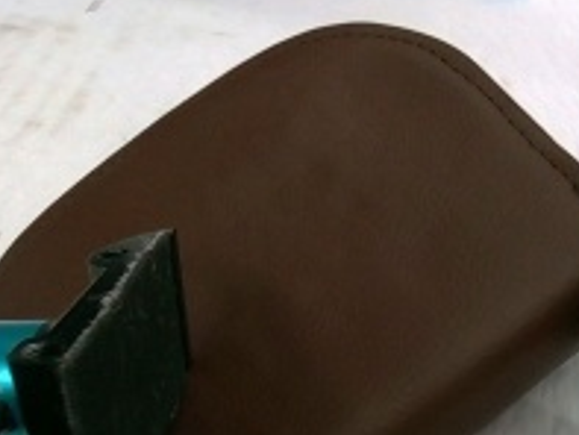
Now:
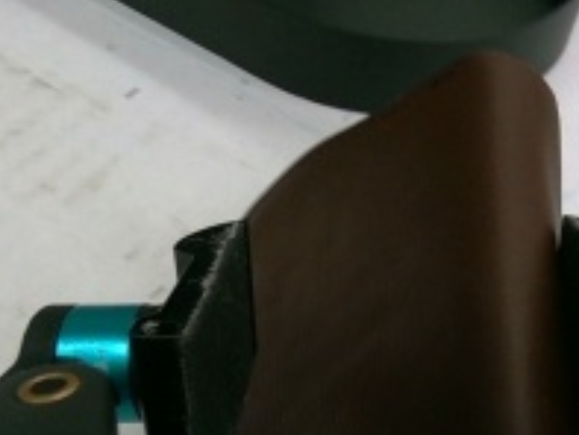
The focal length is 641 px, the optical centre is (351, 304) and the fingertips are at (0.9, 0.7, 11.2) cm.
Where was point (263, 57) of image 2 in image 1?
out of view
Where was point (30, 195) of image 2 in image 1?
[19, 136]
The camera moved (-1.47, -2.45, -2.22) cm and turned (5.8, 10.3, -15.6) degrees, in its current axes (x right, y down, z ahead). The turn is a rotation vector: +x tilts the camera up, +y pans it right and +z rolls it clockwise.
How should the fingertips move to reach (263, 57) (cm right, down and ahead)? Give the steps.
Same point in image 1: out of view, so can't triangulate
Estimated depth: about 21.2 cm
Right of the camera = (x - centre x) * depth / focal length = (263 - 351) * 21.2 / 641 = -2.9 cm
Down from the camera = (y - centre y) * depth / focal length = (57 - 304) * 21.2 / 641 = -8.2 cm
From the fingertips = (right, down, depth) - fingertips = (-2.9, -8.2, 21.2) - (0.9, 0.7, 11.2) = (-3.8, -8.9, 10.0) cm
If I closed now, would that point be between the fingertips? no
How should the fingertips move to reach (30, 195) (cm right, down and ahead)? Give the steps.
Same point in image 1: (19, 136)
Lens distortion: small
Corrected for the turn = (19, 136) rotated by (-5.8, -10.3, 15.6) degrees = (-73, 83)
Shift in y = 83 - 195 = -112 px
Pixels from centre = 83 - 304 = -221 px
Depth = (focal length * move down - pixels from centre * move ahead) / shift = (641 * (-2.45) - (-221) * (-2.22)) / (-112) = (-1570.45 - 490.62) / (-112) = -2061.07 / (-112) = 18.4 cm
Right of the camera = (x - centre x) * depth / focal length = (30 - 351) * 18.4 / 641 = -9.2 cm
Down from the camera = (y - centre y) * depth / focal length = (195 - 304) * 18.4 / 641 = -3.1 cm
From the fingertips = (right, down, depth) - fingertips = (-9.2, -3.1, 18.4) - (0.9, 0.7, 11.2) = (-10.1, -3.8, 7.2) cm
If I closed now, would that point be between the fingertips? no
